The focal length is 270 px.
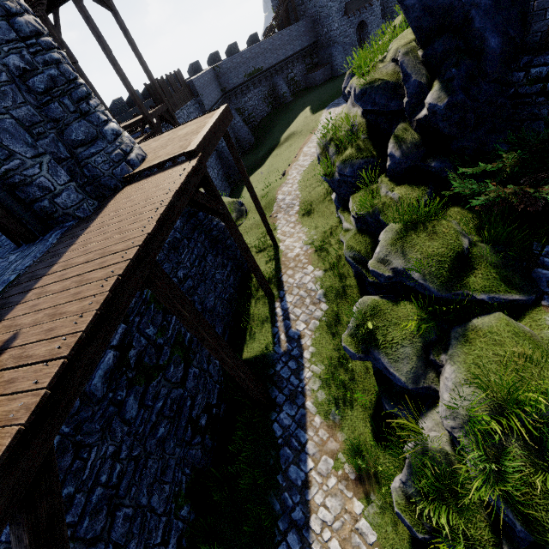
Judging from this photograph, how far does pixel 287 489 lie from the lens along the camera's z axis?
6289mm

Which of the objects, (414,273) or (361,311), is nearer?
(414,273)

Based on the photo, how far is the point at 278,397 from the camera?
7906 millimetres

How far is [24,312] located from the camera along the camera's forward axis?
13.1 feet

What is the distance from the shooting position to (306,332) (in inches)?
358

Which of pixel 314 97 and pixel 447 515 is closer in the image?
pixel 447 515

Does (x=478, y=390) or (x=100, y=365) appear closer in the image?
(x=478, y=390)

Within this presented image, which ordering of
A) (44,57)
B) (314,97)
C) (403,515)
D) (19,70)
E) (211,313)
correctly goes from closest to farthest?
1. (403,515)
2. (19,70)
3. (44,57)
4. (211,313)
5. (314,97)

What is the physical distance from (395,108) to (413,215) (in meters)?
3.65

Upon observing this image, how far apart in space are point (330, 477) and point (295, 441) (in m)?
1.12

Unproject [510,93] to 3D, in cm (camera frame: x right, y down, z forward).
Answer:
(561, -430, 651)

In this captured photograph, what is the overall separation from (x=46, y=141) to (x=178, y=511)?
29.0 feet

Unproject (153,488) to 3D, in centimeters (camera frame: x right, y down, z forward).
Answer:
(-251, 443, 568)

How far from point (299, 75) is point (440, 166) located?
38.3 m

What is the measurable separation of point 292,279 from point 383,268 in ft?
15.2

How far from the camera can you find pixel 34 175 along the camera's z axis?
5.98 metres

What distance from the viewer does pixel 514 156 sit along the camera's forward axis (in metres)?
5.43

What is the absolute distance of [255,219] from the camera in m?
17.2

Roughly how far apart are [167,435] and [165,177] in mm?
6100

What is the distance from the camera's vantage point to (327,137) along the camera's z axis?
11656 millimetres

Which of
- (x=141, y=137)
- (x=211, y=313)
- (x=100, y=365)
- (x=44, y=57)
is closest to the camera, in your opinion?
(x=100, y=365)

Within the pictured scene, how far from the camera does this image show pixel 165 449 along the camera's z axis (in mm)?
6250

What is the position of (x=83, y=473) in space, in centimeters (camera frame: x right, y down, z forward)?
(-334, 347, 480)
